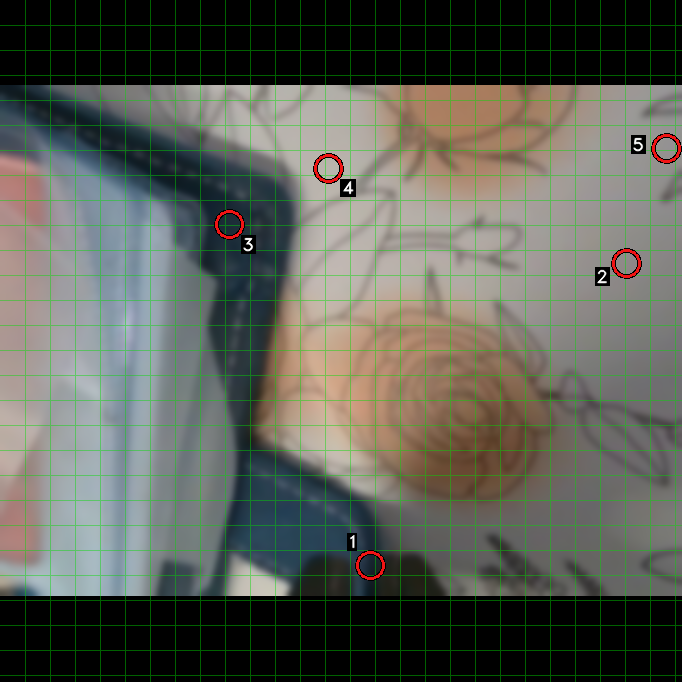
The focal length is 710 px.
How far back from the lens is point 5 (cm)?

6.8 cm

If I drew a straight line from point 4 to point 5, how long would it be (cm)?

3.8 cm

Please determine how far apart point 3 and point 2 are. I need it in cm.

4.9 cm

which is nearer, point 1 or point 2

point 2

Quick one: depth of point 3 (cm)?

9.3 cm

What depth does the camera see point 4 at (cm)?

8.7 cm

